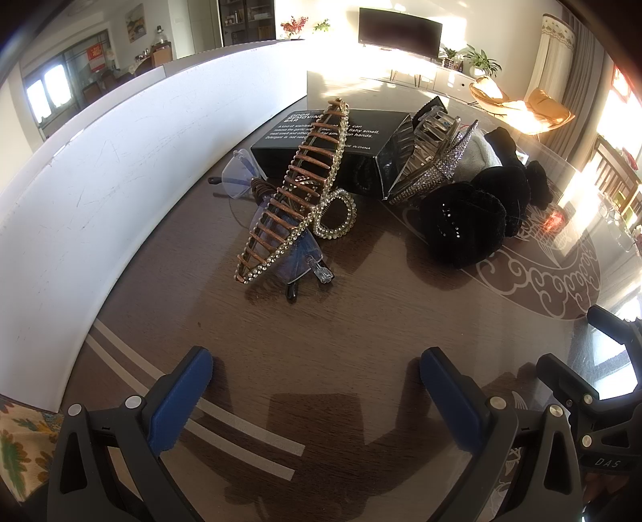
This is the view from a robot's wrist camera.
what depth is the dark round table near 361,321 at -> 0.128 m
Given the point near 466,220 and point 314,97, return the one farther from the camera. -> Point 314,97
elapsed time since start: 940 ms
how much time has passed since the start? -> 940 ms have passed since the start.
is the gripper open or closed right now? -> open
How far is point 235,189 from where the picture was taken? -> 0.170 m
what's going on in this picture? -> a gripper with blue pads is reaching over a dark table that has some hair clips, a black box and other accessories on it, with a bright living room behind.
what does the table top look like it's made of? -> dark polished wood
